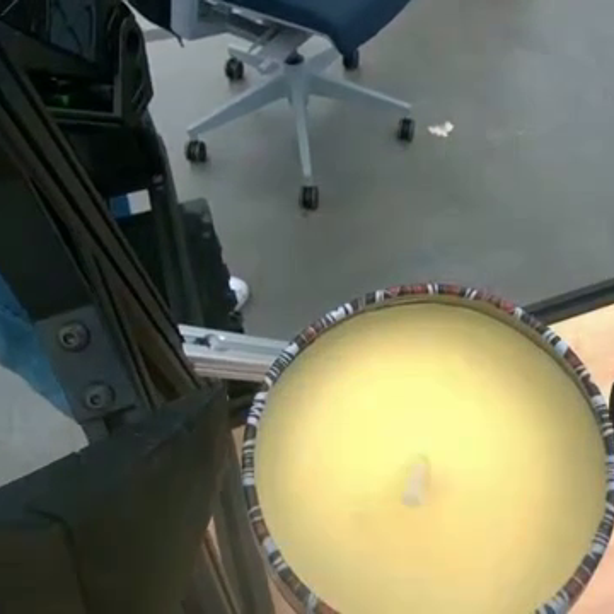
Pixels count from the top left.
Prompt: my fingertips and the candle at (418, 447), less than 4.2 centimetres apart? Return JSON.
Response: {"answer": true}

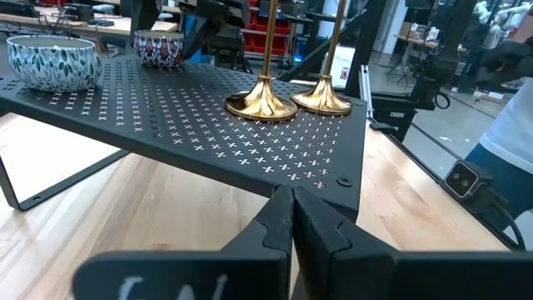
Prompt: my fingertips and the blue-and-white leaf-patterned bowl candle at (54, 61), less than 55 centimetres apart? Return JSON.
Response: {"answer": true}

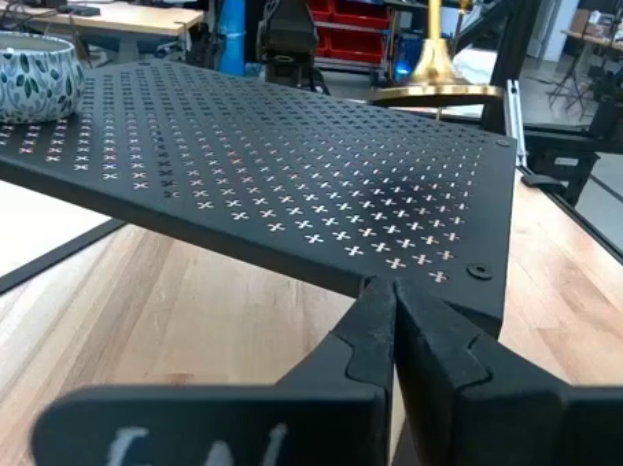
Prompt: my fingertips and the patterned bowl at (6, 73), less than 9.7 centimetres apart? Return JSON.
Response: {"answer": false}

